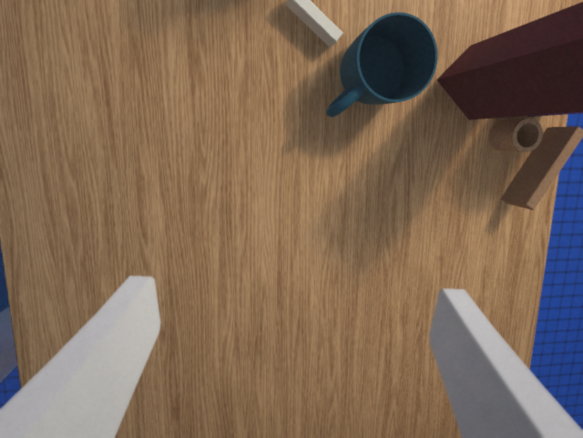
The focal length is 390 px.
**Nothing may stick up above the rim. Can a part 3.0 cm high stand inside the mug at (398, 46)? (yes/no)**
Yes.

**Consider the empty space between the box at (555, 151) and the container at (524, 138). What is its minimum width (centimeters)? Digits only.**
2.5

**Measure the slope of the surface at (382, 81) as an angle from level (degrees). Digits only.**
0

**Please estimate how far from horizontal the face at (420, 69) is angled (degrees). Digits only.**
88

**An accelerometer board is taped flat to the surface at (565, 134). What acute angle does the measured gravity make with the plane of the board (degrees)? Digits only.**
0

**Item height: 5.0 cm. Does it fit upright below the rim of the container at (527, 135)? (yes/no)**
No.

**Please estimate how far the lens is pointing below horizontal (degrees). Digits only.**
76

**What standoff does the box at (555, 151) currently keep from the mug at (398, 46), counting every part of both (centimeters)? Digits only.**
17.4

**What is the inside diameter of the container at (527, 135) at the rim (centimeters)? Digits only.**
2.5

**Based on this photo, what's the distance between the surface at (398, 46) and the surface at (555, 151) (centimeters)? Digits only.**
20.3

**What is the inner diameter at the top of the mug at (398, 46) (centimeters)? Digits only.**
6.9

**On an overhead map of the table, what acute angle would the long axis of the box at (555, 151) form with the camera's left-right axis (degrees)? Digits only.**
59

